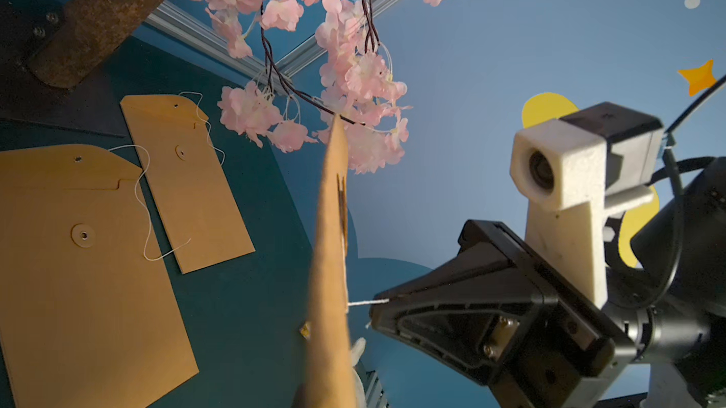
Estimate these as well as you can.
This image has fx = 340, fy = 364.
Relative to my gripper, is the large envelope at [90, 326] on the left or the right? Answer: left
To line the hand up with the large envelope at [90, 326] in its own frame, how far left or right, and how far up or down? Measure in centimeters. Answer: left: 20.6 cm, down: 15.3 cm
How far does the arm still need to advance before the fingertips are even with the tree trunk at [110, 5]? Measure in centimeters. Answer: 29.5 cm
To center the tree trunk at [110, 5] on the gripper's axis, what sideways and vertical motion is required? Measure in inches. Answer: left: 7.5 in, up: 3.5 in
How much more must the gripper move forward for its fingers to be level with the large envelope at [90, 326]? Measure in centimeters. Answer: 16.5 cm
